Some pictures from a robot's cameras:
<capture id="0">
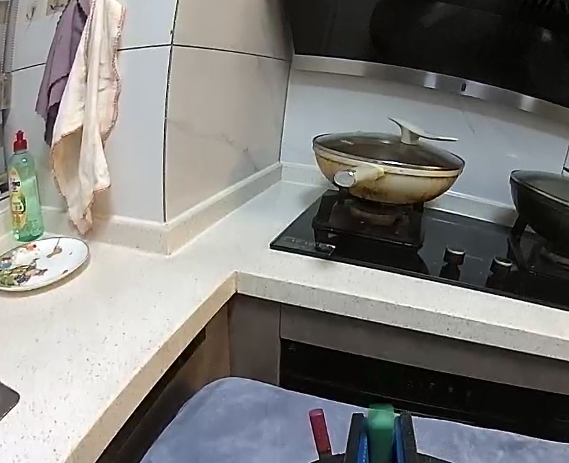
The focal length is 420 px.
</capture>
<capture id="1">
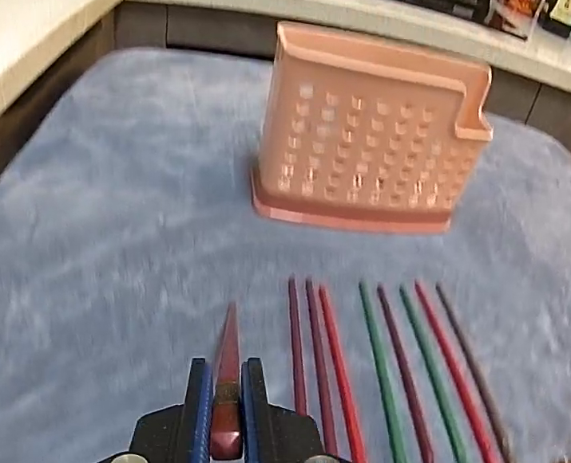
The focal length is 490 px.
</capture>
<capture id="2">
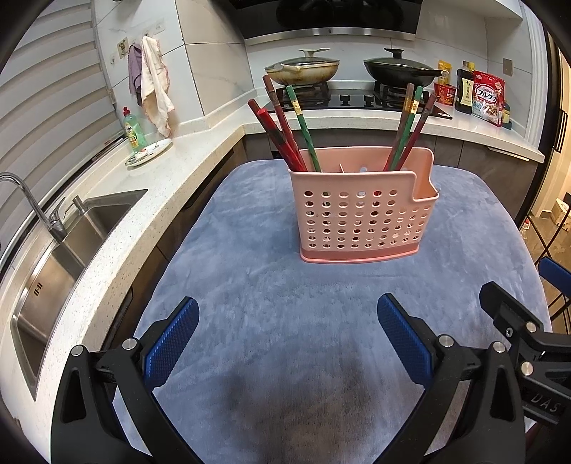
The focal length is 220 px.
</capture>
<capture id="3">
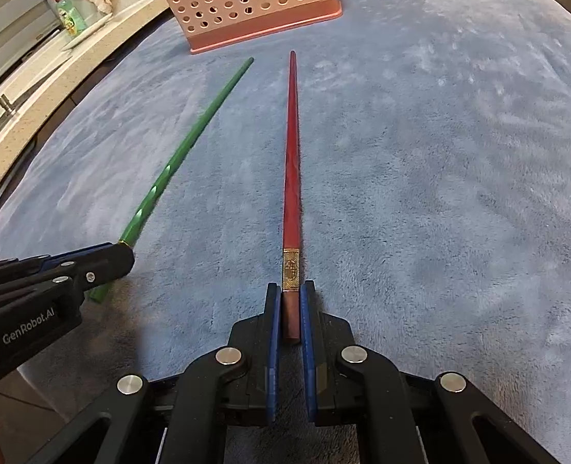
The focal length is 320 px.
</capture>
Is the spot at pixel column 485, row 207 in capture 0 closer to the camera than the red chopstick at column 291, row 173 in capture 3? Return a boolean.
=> False
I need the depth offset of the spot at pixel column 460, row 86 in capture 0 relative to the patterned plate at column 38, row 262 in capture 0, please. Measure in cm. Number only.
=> 28.4
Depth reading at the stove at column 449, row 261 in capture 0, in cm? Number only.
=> 72.4
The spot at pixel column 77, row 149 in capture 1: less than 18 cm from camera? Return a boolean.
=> False
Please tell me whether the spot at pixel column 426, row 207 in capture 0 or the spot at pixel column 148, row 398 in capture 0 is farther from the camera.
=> spot at pixel column 426, row 207 in capture 0
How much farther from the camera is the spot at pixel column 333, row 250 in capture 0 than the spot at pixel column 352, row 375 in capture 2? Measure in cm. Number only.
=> 57.1
